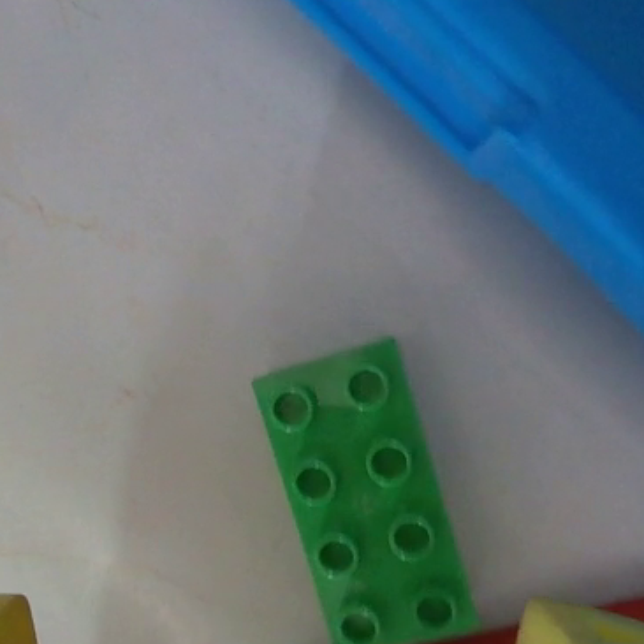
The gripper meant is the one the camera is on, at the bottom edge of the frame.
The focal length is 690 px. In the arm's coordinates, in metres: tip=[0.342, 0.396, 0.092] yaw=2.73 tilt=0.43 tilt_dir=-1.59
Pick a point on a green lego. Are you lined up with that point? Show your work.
Green lego: at (365, 495)
Where the gripper would land: (319, 524)
Error right in the image ≈ 0.009 m
Error up in the image ≈ 0.006 m
Image right, in the arm's axes = (cos(yaw), sin(yaw)) = (cos(2.73), sin(2.73)) = (-0.916, 0.400)
Image up, in the arm's axes = (-sin(yaw), cos(yaw)) = (-0.400, -0.916)
Move = error right * image right + error up * image up = 0.009 * (-0.916, 0.400) + 0.006 * (-0.400, -0.916) = (-0.011, -0.002) m
Goal = tip + move = (0.342, 0.396) + (-0.011, -0.002) = (0.331, 0.394) m
Length of the move = sqrt((-0.011)^2 + (-0.002)^2) = 0.011 m
Lined up (within 0.02 m)? 0.011 < 0.02, so yes
